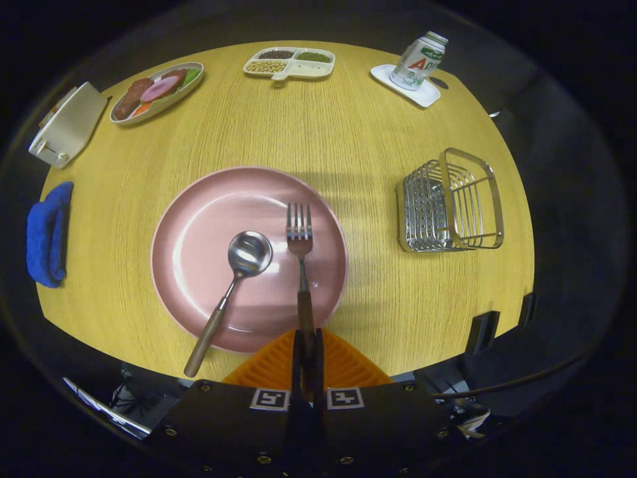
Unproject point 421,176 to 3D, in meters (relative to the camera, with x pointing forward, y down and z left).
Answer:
(0.205, -0.076, -0.109)

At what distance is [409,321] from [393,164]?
226mm

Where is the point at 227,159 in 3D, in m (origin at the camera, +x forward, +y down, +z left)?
(0.227, -0.110, 0.106)

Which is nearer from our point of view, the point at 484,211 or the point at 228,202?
the point at 228,202

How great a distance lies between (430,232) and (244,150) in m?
0.233

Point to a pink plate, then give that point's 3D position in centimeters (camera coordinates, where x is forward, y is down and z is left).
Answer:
(200, 226), at (20.3, -1.7, 12.2)

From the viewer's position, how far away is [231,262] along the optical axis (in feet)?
0.652

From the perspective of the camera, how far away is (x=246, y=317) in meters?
0.195

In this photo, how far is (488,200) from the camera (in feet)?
0.922

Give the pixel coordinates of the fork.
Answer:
[300,265]

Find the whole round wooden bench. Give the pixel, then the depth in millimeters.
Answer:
[346,133], 257 millimeters

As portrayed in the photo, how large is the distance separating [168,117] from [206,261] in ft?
0.886

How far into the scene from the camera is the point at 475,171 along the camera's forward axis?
288 mm

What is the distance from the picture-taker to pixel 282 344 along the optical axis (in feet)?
0.383

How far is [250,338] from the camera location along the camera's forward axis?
0.184 m

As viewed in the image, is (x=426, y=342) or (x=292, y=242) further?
(x=426, y=342)

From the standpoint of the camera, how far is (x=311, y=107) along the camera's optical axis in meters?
0.258

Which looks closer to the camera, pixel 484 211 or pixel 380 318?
pixel 380 318

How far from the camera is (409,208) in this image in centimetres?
21.6

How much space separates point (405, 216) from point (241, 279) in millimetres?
186
